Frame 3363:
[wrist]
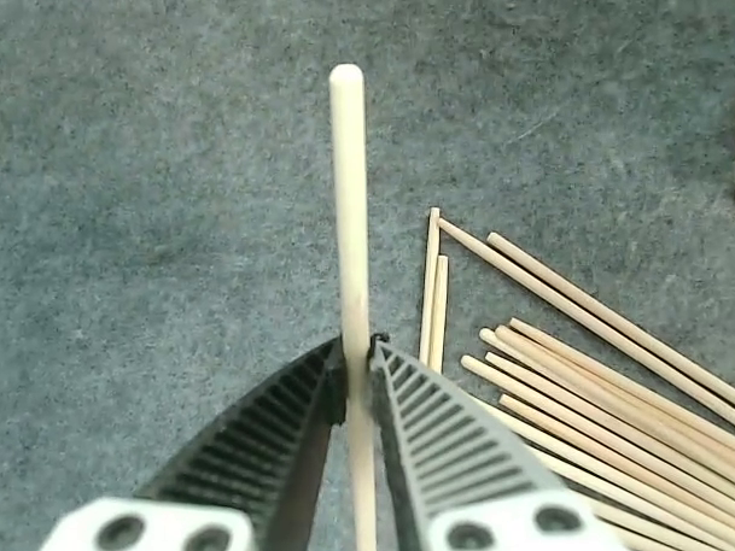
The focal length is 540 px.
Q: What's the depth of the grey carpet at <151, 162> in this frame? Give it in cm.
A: 27.7 cm
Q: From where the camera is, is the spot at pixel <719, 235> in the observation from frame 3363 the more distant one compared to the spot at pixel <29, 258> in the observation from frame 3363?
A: No
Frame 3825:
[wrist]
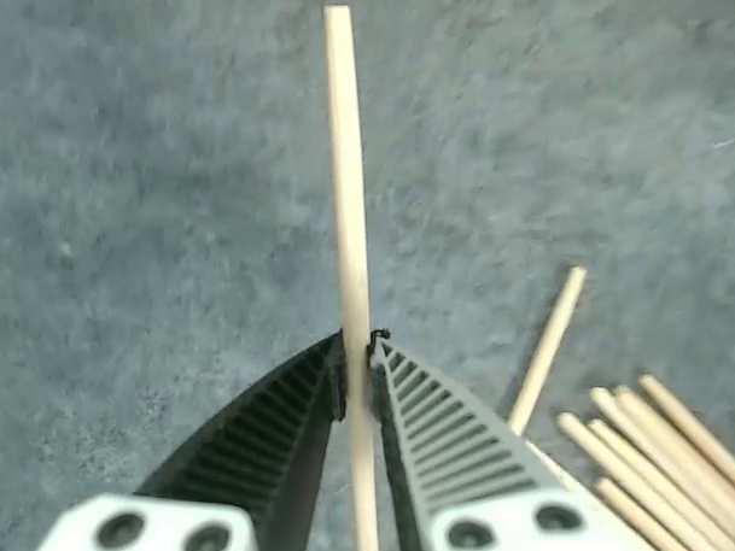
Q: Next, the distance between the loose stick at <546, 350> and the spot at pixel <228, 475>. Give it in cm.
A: 12.5 cm
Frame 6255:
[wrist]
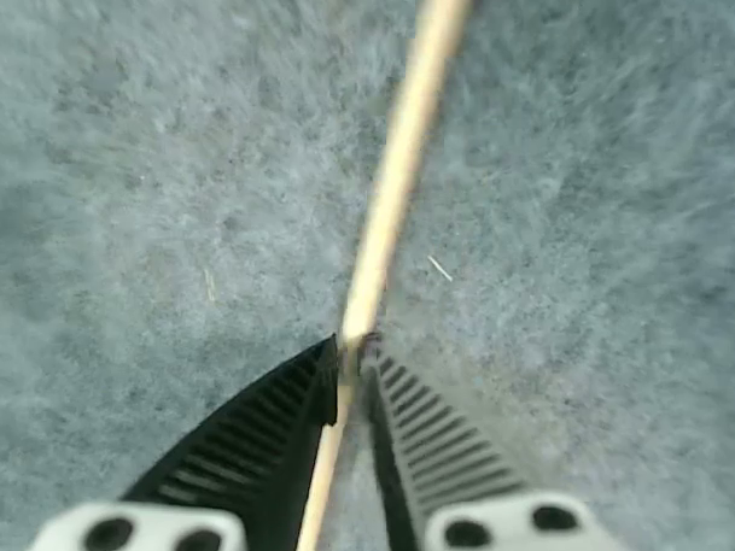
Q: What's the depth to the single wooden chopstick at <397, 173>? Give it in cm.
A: 10.9 cm
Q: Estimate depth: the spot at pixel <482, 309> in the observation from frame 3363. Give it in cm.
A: 24.7 cm
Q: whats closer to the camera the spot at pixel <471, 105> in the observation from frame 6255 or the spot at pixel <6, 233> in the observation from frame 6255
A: The spot at pixel <471, 105> in the observation from frame 6255
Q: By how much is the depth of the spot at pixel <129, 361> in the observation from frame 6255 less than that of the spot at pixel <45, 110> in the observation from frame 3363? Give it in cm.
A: 15.9 cm
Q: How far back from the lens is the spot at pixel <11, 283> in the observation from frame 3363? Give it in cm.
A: 28.0 cm
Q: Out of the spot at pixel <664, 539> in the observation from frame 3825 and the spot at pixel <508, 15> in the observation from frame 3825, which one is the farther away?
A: The spot at pixel <508, 15> in the observation from frame 3825
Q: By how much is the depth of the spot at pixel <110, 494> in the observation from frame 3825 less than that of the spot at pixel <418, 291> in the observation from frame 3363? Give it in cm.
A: 5.8 cm
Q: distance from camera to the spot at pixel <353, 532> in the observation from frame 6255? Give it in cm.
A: 14.3 cm
